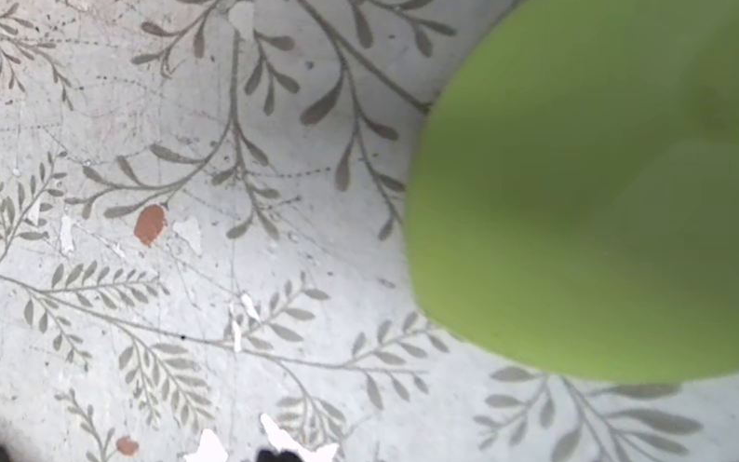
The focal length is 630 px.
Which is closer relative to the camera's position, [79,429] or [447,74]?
[447,74]

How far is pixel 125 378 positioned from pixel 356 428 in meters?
0.062

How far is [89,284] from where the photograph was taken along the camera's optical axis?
0.167 meters

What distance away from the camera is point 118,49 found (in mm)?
151

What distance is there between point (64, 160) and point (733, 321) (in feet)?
0.482

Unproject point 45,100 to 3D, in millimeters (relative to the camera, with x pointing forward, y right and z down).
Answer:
(155, -87, -32)

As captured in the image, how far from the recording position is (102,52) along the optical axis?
151 millimetres

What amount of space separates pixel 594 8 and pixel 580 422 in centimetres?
8.1

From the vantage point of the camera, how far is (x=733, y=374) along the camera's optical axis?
152 mm

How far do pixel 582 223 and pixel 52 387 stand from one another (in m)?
0.141

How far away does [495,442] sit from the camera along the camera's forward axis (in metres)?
0.168

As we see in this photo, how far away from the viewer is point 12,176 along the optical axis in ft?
0.527

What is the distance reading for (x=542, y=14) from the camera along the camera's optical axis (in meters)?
0.140

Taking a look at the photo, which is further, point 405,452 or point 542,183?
point 405,452

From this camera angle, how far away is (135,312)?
0.167 meters

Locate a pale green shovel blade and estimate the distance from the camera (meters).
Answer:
[719, 122], 0.145 meters

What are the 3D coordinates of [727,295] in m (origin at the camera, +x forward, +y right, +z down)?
(0.150, 0.061, 0.009)
